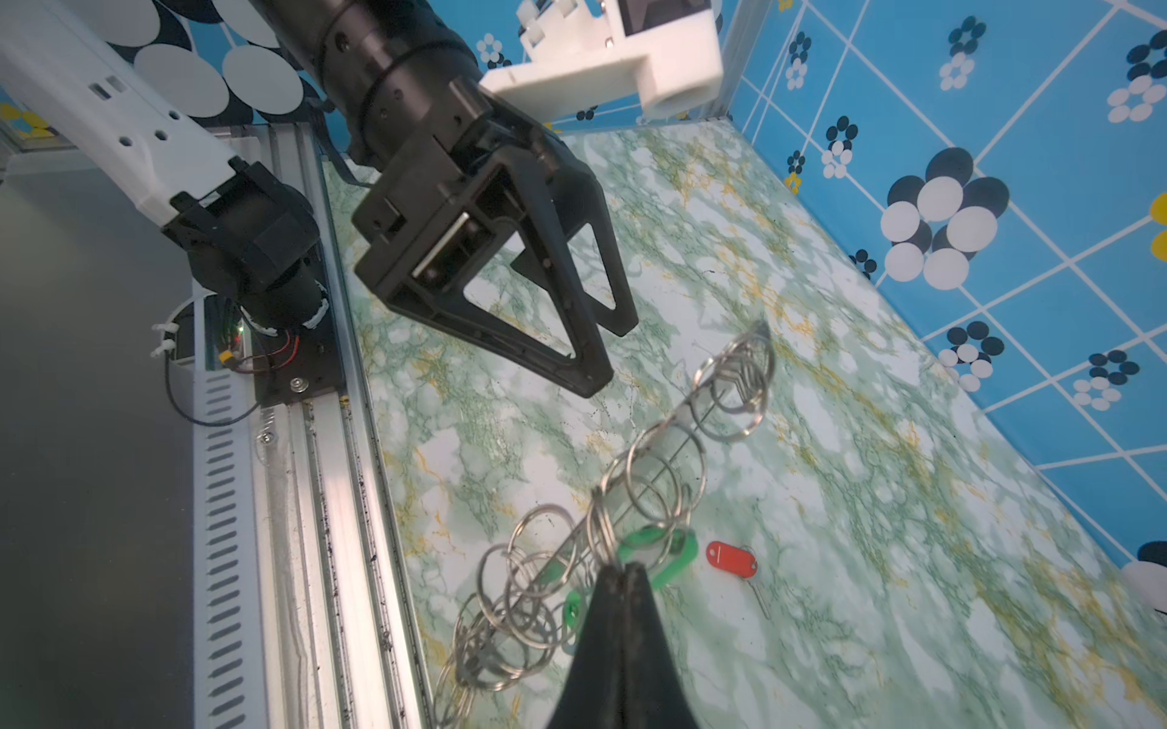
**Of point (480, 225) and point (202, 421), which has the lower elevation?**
It's point (202, 421).

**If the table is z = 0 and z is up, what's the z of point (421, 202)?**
Its height is 11.8 inches.

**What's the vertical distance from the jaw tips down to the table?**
I'd estimate 11.7 inches.

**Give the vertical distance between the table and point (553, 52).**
Its height is 12.9 inches.

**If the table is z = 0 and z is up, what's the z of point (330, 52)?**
Its height is 12.1 inches.

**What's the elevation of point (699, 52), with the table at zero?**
Its height is 13.5 inches.

